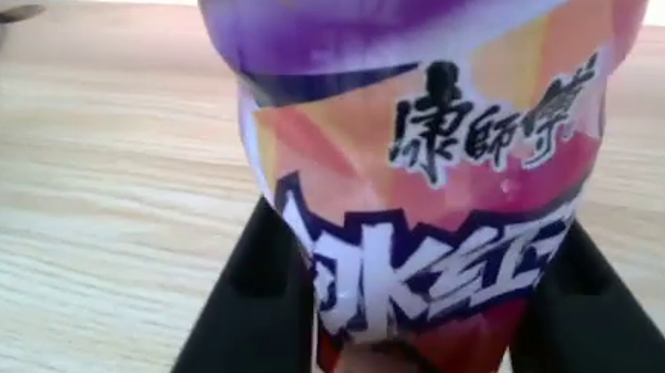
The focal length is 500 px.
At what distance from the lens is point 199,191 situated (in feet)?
0.836

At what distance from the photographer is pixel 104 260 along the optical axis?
22.9 cm

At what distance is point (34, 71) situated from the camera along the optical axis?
0.387 metres

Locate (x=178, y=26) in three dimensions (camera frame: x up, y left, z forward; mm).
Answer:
(133, 128, 416)

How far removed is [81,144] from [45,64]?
0.138m

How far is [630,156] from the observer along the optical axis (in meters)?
0.235

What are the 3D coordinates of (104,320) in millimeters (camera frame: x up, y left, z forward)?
(-53, 90, 204)

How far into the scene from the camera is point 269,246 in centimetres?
8.8

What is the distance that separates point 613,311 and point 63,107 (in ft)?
1.154

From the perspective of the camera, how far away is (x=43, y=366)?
0.193m

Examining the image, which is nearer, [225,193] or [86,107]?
[225,193]

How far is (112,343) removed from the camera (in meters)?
0.196

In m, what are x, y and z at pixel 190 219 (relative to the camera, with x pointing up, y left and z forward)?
(-0.015, 0.067, 0.241)

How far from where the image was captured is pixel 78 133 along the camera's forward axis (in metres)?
0.311

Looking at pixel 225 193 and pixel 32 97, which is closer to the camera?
pixel 225 193

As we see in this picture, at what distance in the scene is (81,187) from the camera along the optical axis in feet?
0.888

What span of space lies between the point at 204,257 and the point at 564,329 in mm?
174

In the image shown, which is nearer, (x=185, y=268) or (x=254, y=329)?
(x=254, y=329)

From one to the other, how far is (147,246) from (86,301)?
0.033m

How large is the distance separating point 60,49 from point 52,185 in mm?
190

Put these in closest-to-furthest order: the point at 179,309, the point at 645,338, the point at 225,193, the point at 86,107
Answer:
the point at 645,338, the point at 179,309, the point at 225,193, the point at 86,107

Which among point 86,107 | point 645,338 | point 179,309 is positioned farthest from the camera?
point 86,107
